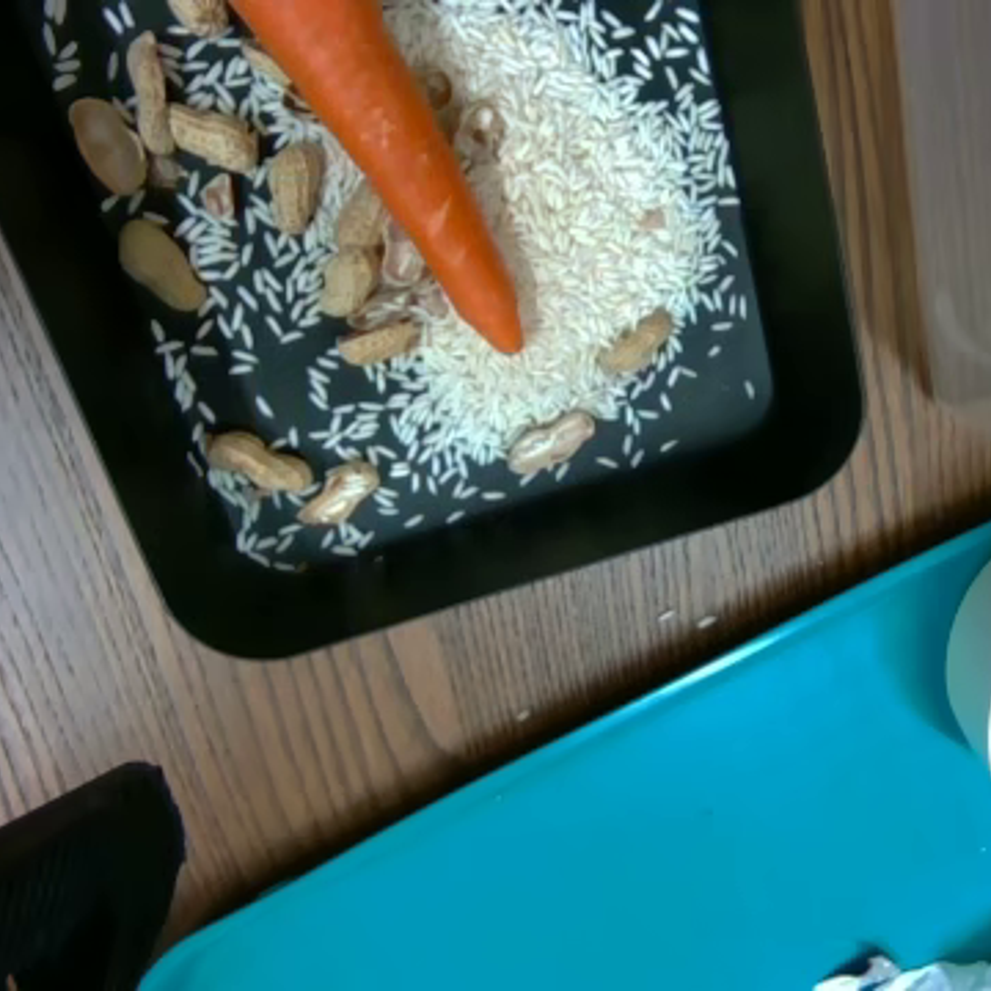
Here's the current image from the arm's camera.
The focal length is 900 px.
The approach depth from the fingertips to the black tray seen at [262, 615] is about 5.2 inches.
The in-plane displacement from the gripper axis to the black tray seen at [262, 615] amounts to 3.6 inches left and 2.5 inches down.
